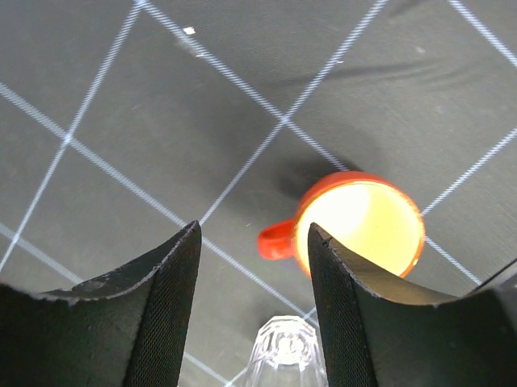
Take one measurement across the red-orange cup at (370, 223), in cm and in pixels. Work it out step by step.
Actual span ≈ 7.7 cm
Edges: (277, 223), (423, 224)
Span in the image = √((423 − 277)² + (224 − 223)²) = 146 px
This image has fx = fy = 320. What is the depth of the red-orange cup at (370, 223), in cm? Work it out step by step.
Depth = focal length × actual span ÷ span in the image = 320 × 7.7 ÷ 146 = 16.9 cm
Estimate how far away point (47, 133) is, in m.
0.222
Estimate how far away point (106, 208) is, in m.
0.235
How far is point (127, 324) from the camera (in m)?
0.067
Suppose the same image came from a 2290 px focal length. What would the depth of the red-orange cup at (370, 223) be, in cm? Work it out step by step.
Depth = focal length × actual span ÷ span in the image = 2290 × 7.7 ÷ 146 = 120.8 cm
